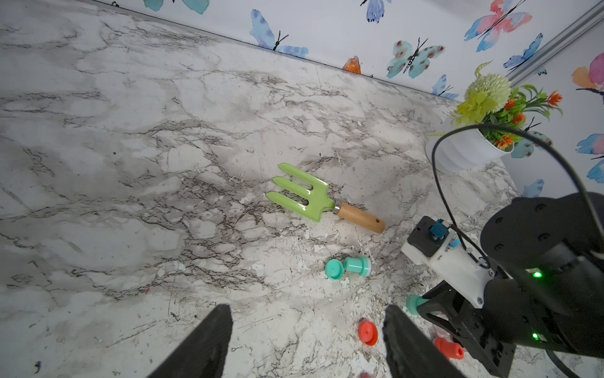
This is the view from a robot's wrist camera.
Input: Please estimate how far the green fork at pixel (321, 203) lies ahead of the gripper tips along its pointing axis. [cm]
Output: 22.9 centimeters from the fingertips.
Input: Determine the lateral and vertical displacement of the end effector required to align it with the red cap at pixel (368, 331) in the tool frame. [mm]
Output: It's 86 millimeters right and 201 millimeters down.
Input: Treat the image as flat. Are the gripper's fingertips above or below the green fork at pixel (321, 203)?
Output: The gripper's fingertips appear below the green fork at pixel (321, 203) in the image.
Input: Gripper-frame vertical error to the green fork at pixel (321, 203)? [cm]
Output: Go 7.8 centimeters down.
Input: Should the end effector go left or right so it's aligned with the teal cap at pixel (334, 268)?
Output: Looks like right.
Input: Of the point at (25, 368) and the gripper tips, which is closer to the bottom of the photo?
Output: The point at (25, 368) is nearer the bottom of the photo than the gripper tips.
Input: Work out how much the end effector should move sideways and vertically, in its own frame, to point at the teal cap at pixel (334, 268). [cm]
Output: Move 4.3 centimeters right and 14.0 centimeters down.
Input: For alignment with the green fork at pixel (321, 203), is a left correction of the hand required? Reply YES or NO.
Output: NO
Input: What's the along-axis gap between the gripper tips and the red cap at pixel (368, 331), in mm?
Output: 116 millimeters more.
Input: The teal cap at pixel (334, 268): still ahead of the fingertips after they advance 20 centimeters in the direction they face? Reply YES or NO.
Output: NO
